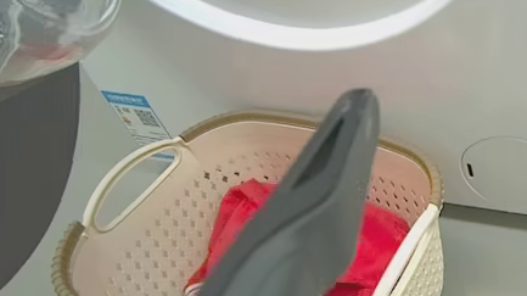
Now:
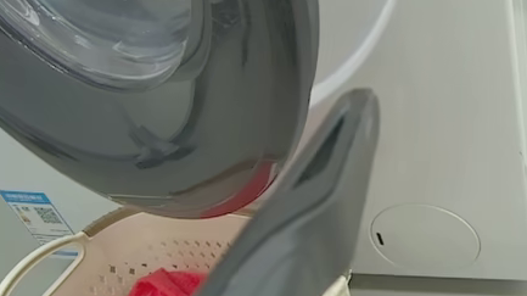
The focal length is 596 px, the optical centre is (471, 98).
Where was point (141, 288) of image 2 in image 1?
[234, 196]
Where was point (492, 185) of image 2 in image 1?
out of view
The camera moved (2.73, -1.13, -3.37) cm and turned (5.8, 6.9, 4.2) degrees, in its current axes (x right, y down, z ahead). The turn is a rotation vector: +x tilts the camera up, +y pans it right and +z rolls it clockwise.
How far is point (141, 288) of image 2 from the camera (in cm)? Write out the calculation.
Match in image 1: (234, 196)
Lens distortion: small
Corrected for the turn = (234, 196) rotated by (-5.8, -6.9, -4.2) degrees = (150, 288)
Disparity in x = 150 - 141 = 9 px, too small to triangulate
Depth ≈ 56.4 cm
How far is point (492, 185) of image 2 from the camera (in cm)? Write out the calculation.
Match in image 1: out of view, so can't triangulate
Depth ≈ 53.0 cm
